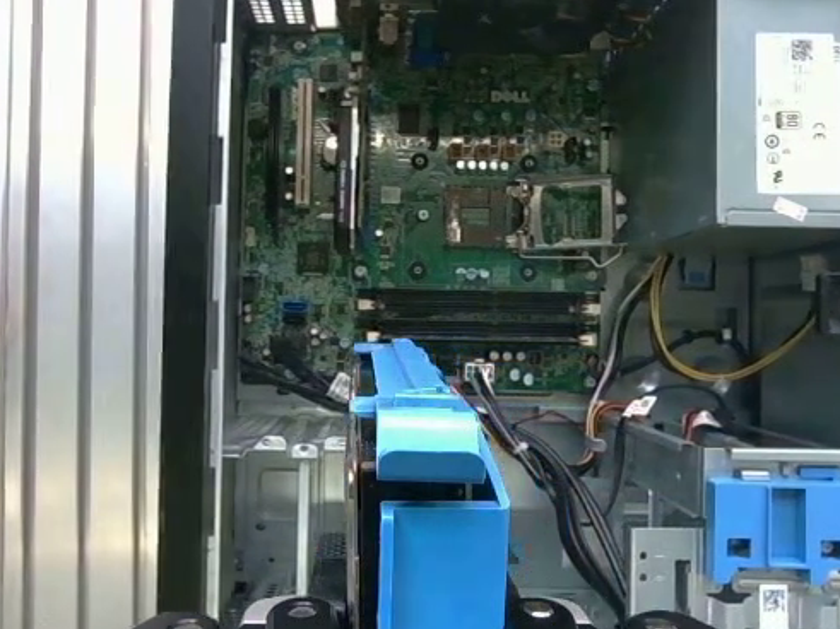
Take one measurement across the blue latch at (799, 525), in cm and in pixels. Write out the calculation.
Actual span ≈ 4.5 cm
Opposite edges: (799, 472), (799, 573)
Span in pixels = 573 − 472 = 101 px
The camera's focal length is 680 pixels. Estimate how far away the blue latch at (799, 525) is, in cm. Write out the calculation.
Distance = focal length × actual span ÷ span in pixels = 680 × 4.5 ÷ 101 = 30.3 cm
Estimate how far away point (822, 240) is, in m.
0.353
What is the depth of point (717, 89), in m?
0.323
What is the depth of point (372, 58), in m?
0.467
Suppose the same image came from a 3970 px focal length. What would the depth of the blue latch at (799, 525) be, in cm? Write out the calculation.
Distance = focal length × actual span ÷ span in pixels = 3970 × 4.5 ÷ 101 = 176.9 cm
